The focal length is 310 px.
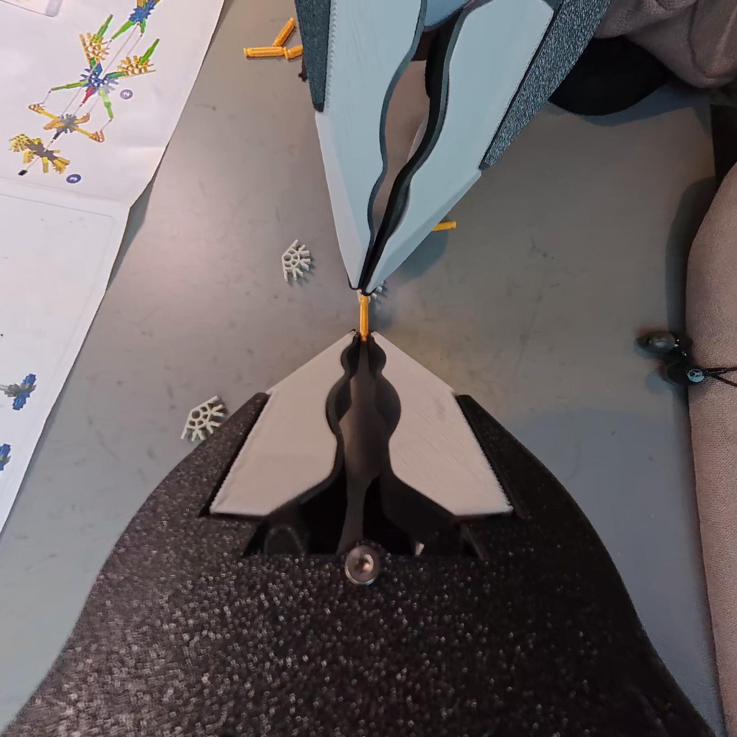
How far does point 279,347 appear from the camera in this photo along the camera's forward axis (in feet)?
0.502

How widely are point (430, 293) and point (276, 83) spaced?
0.529 feet

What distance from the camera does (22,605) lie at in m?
0.122

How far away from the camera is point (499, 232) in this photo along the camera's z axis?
0.176 metres

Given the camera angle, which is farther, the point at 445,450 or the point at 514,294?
the point at 514,294

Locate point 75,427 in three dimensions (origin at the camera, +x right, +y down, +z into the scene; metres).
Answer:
(-0.130, 0.026, 0.138)

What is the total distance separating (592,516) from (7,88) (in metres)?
0.379

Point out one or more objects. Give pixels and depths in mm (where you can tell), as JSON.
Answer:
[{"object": "grey table", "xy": [558, 279], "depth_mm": 172}, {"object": "short yellow rod", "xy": [364, 317], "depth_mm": 150}, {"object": "white snowflake-shaped connector", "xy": [376, 293]}, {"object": "folded instruction sheet", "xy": [60, 239], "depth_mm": 156}, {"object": "cord", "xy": [713, 372]}]

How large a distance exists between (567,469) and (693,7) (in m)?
0.264

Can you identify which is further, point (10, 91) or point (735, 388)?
point (10, 91)

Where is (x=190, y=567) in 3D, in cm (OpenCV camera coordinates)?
(-3.2, 3.5, 5.5)

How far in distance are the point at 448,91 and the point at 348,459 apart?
141mm

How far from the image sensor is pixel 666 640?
0.446 ft

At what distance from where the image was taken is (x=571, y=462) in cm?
15.1

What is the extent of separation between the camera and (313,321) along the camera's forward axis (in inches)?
6.19

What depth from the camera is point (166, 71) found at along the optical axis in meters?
0.182

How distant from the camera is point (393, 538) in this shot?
0.449ft

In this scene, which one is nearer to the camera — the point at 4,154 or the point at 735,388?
the point at 735,388
